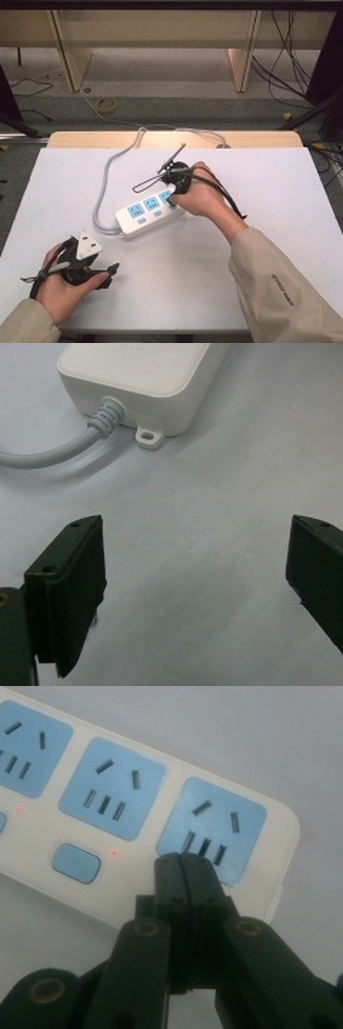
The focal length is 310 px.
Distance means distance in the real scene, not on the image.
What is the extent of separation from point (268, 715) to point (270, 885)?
0.310 ft

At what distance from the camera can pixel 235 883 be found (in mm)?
119

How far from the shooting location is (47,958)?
0.14 metres

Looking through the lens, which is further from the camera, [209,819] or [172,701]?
[172,701]

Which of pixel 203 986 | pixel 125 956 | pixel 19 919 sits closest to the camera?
pixel 125 956

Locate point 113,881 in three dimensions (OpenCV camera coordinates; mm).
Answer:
(-22, 9, 118)

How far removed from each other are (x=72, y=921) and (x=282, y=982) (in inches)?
4.35

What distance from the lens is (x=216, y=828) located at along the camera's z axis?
0.399 ft

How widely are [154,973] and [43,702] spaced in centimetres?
15.8

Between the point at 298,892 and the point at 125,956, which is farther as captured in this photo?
the point at 298,892

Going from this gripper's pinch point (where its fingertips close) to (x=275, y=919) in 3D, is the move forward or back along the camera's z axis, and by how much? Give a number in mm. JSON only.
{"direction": "forward", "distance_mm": 36}

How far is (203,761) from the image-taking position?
15.7 cm

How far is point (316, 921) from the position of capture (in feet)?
0.49

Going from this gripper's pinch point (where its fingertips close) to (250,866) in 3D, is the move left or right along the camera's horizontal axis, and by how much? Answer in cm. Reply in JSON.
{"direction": "right", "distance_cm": 2.8}

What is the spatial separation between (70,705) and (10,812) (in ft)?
0.24

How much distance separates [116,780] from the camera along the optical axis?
123mm

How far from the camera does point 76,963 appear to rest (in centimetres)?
14.2

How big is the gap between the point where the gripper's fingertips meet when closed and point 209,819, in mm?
26

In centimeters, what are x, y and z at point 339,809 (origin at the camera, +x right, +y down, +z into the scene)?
(8.2, -2.3, 15.7)

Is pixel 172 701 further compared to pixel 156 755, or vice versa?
pixel 172 701

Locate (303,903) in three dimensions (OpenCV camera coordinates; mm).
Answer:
(62, 22, 150)

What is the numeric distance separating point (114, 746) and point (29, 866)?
0.06 meters

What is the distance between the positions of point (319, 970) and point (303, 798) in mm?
82

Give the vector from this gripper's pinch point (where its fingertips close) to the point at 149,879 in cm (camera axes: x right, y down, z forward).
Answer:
(-1.0, 0.2, 0.6)

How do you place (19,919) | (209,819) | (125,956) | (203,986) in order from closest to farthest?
(125,956) → (203,986) → (209,819) → (19,919)

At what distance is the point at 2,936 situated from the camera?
14.2 centimetres

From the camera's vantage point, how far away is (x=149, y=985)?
5.5 centimetres
